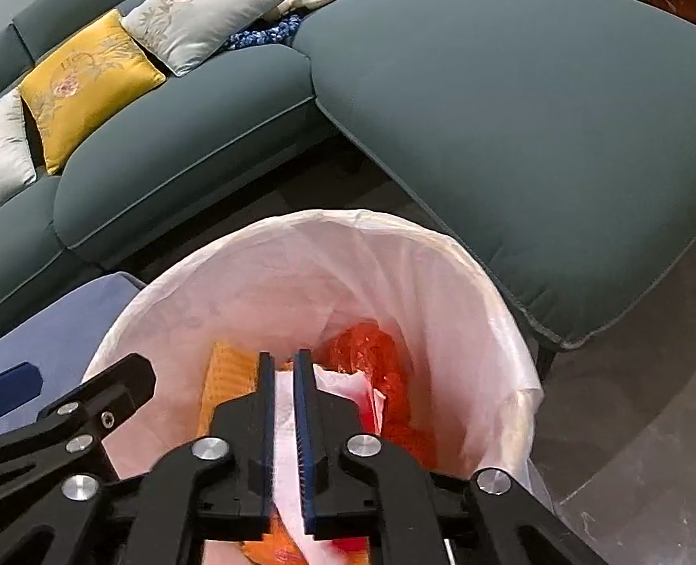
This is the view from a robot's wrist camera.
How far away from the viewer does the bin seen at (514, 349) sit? roughly 17.4 cm
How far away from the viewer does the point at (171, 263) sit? roughly 111.4 cm
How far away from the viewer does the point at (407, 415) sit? roughly 27.5 cm
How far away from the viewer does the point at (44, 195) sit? roughly 86.6 cm
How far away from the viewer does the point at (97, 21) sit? roughly 97.0 cm
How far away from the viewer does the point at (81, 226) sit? roughly 80.7 cm
